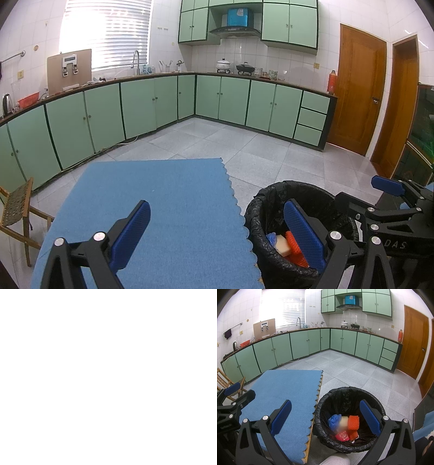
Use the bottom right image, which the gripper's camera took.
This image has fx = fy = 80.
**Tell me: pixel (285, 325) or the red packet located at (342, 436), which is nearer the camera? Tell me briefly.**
the red packet located at (342, 436)

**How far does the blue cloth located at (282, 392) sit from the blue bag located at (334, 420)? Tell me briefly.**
Best guess: 0.34 m.

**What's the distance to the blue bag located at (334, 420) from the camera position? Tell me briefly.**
Roughly 0.42 m from the viewpoint.

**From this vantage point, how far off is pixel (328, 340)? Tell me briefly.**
Maybe 2.45 m.

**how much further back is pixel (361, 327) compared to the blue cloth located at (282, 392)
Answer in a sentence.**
It's 1.24 m deeper.

